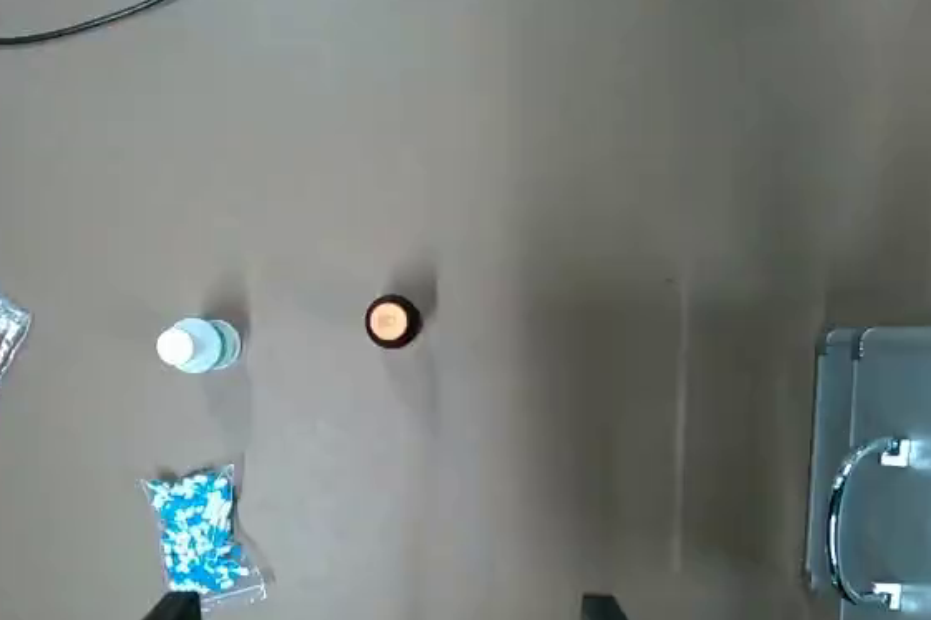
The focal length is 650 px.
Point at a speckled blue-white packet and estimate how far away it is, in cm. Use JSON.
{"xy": [206, 559], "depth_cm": 62.0}
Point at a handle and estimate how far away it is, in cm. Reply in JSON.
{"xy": [888, 448], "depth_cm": 42.1}
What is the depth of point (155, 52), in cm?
58.2
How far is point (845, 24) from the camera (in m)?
0.56
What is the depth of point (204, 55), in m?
0.58
